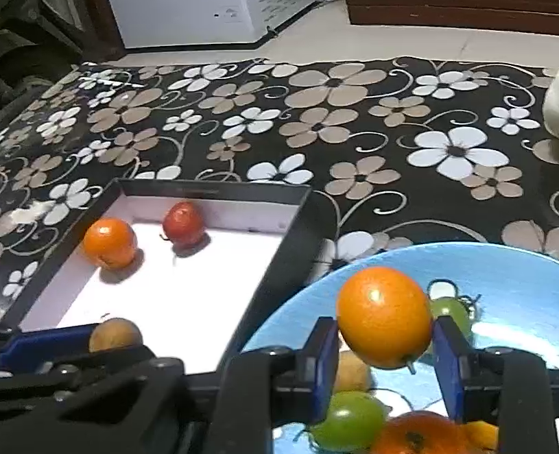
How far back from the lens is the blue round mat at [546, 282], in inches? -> 9.0 in
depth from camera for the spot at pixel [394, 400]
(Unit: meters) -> 0.234 m
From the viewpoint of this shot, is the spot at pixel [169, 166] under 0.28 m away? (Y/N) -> N
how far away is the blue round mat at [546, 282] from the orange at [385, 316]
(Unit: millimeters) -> 139 mm
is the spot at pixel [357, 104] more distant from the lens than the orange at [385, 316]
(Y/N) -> Y
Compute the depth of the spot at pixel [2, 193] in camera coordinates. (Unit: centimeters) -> 53.8 cm
